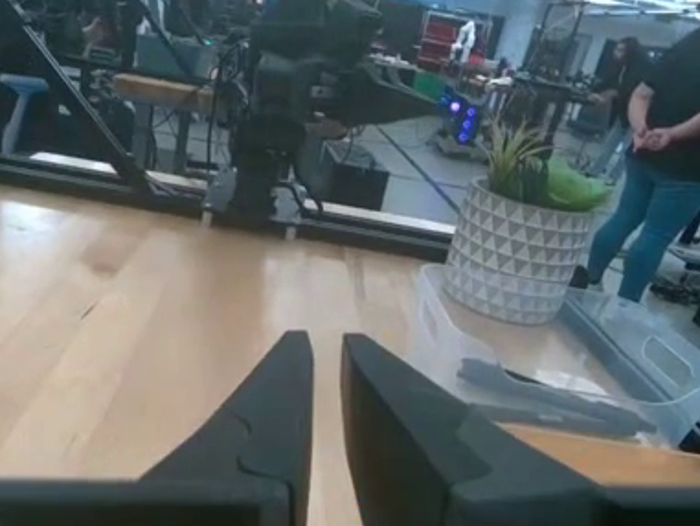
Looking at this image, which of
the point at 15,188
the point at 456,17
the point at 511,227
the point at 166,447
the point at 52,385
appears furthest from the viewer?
the point at 456,17

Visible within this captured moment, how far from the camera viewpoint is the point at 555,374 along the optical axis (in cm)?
54.6

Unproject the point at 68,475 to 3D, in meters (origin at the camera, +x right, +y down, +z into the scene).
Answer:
(-0.153, 0.116, 0.301)

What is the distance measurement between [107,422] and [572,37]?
448.1 centimetres

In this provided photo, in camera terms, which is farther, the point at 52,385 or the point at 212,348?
the point at 212,348

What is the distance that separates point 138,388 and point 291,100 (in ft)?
1.276

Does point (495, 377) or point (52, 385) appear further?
point (495, 377)

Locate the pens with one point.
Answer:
[561,396]

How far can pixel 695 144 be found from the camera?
2507mm

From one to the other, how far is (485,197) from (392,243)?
156 mm

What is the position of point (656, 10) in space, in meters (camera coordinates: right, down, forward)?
(1.898, -1.586, 4.053)

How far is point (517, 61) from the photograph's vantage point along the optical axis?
14.177ft

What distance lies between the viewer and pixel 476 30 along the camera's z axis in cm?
431.9

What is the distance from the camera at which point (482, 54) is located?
4094 mm

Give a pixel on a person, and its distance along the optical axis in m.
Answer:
(680,124), 2.509 m

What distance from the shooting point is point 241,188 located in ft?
2.422

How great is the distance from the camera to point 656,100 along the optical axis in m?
2.556

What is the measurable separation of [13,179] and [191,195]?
22.8cm

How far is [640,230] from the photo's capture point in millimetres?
2691
